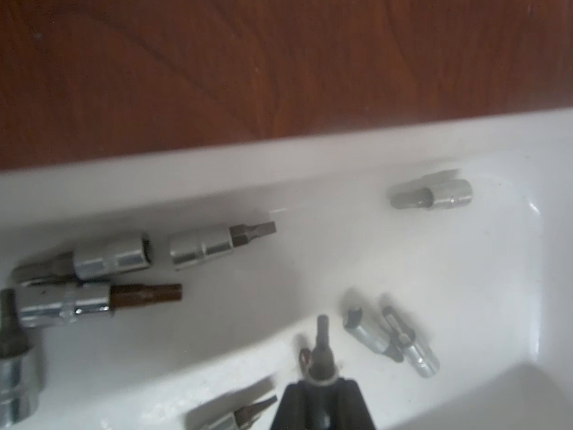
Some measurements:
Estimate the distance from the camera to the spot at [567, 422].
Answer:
0.13 metres
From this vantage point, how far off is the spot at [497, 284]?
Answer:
0.14 metres
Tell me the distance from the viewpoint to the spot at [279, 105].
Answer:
0.11 metres
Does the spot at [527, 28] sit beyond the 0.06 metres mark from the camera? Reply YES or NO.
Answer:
YES
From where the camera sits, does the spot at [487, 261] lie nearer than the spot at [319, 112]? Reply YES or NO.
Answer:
NO
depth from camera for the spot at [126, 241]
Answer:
0.09 metres
